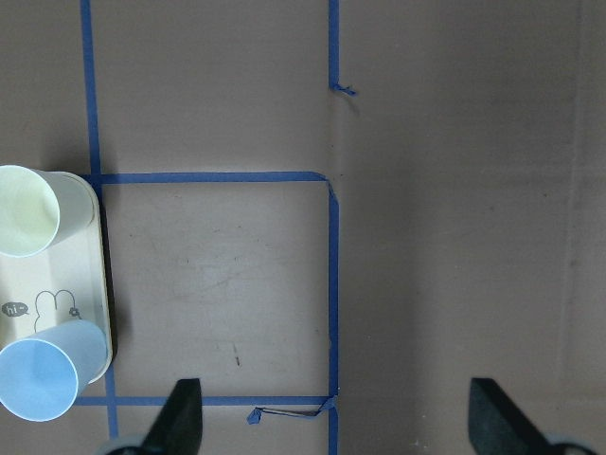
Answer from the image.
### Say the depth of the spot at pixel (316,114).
0.434 m.

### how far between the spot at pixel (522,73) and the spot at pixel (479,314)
0.244 m.

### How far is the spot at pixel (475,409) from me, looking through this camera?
0.141 m.

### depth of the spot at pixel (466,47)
0.424 m.

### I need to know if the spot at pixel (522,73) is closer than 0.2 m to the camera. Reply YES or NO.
NO.

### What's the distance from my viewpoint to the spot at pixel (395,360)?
0.466 m.

